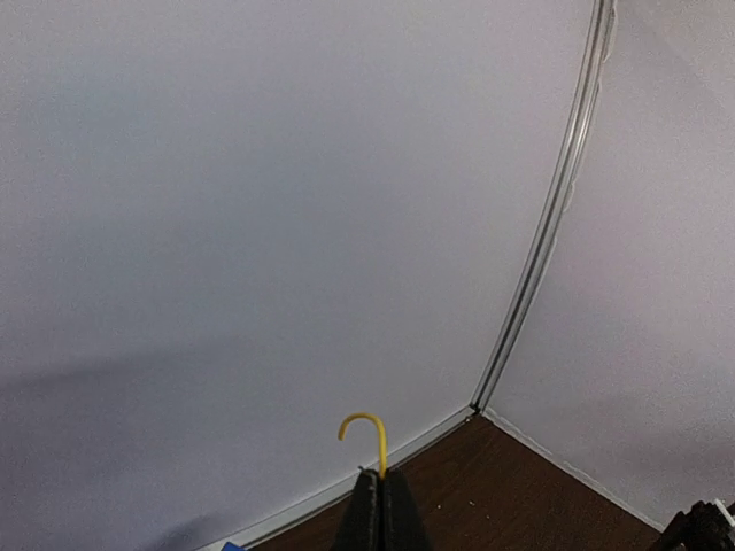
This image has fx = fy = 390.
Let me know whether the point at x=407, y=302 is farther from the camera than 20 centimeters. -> Yes.
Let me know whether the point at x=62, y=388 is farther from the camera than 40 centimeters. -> No.
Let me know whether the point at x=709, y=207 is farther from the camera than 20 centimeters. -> Yes.
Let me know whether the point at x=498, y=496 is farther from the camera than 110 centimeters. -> No.
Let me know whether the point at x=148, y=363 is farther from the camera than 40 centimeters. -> No.
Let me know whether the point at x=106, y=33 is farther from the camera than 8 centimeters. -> Yes.
